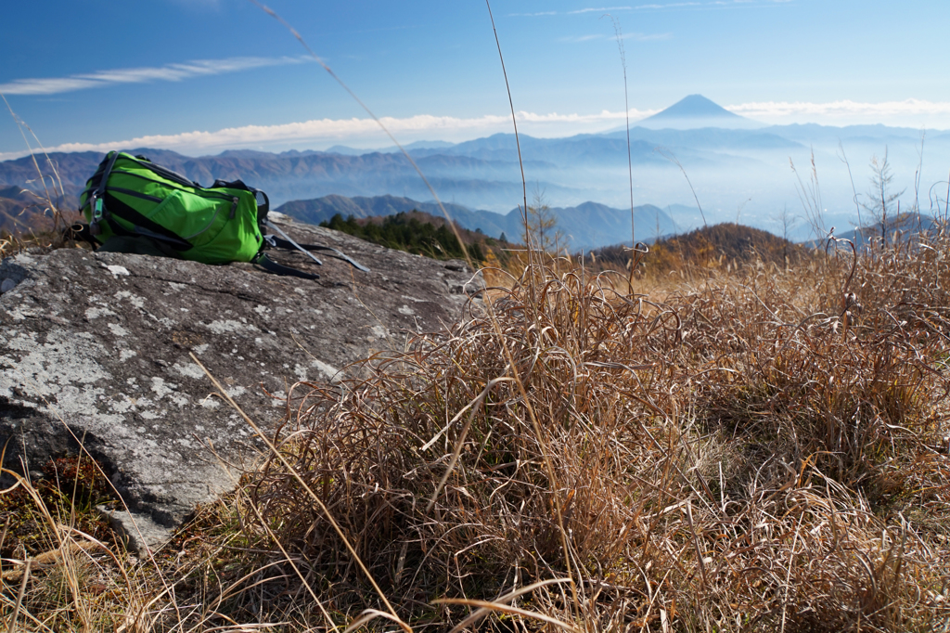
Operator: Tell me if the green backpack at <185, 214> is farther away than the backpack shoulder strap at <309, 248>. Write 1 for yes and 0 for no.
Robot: 0
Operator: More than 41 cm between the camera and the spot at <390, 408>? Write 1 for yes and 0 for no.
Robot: 1
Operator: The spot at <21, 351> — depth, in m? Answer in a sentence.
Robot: The spot at <21, 351> lies at roughly 0.627 m from the camera.
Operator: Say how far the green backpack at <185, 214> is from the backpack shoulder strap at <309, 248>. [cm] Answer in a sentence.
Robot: The estimated distance from the backpack shoulder strap at <309, 248> to the green backpack at <185, 214> is 27.2 cm.
